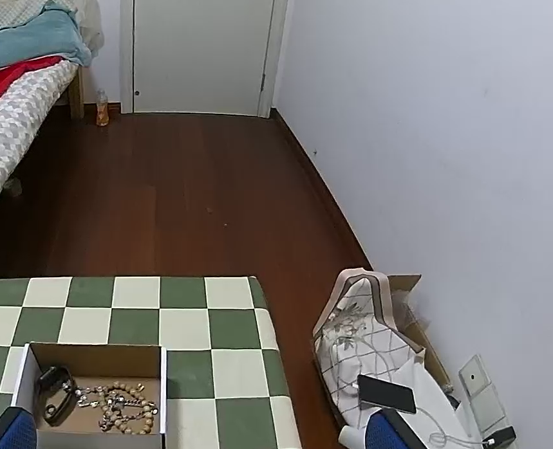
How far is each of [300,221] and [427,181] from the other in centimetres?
66.3

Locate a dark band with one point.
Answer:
(55,392)

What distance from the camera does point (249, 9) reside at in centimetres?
203.3

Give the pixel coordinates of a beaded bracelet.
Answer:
(129, 408)

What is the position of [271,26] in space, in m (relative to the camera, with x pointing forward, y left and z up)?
(2.118, -0.023, 1.163)

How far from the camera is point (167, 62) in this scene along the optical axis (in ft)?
6.92

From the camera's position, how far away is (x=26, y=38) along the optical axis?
150.2 cm

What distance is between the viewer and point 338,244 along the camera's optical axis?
5.112 ft

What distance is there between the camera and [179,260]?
1291 millimetres

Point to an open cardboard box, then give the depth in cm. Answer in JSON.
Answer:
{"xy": [100, 443], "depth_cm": 34.5}

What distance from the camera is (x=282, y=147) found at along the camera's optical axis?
2.17 meters

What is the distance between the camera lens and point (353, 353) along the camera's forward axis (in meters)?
0.86

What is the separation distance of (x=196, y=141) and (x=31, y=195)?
89.9cm

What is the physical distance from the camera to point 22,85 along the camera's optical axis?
122.5 centimetres

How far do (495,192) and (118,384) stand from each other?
0.84m

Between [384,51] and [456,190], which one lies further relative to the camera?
[384,51]

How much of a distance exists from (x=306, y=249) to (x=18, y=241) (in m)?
1.06

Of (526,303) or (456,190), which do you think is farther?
(456,190)

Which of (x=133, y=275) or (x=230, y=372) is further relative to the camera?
(x=133, y=275)

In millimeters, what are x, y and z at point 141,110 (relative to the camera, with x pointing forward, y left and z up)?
(2244, 780, 716)
